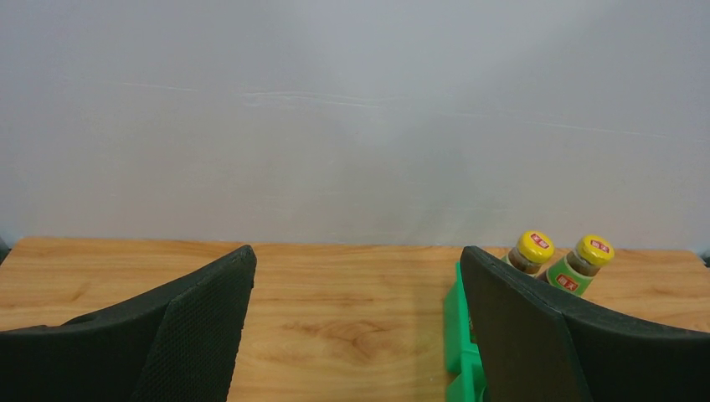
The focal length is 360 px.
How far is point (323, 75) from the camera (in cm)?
35.9
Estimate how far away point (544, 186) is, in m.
0.513
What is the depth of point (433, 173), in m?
0.471
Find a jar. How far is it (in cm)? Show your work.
Location: (570, 274)
Edge pixels: (568, 253), (591, 280)
Span in pixels = √((591 − 568)² + (280 − 253)²) = 35 px
Physical span ≈ 3.5 cm
Distance = focal length × physical span ÷ span in pixels = 360 × 3.5 ÷ 35 = 36.0 cm
